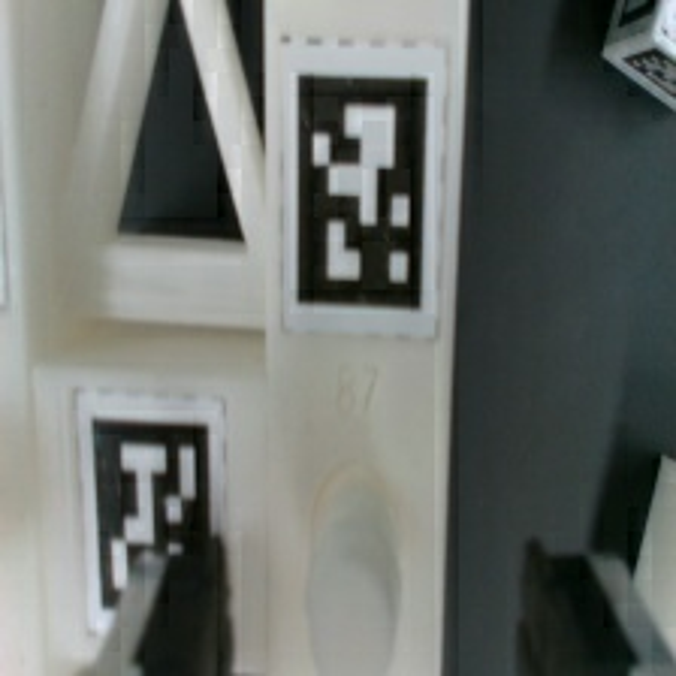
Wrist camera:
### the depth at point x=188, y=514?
Estimated at 8.6 cm.

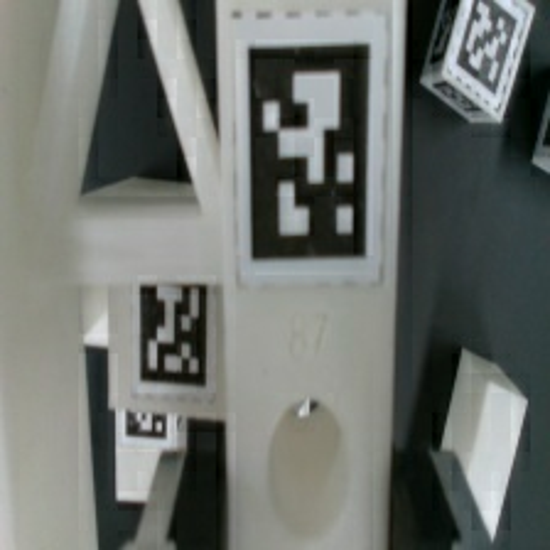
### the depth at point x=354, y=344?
Estimated at 7.2 cm.

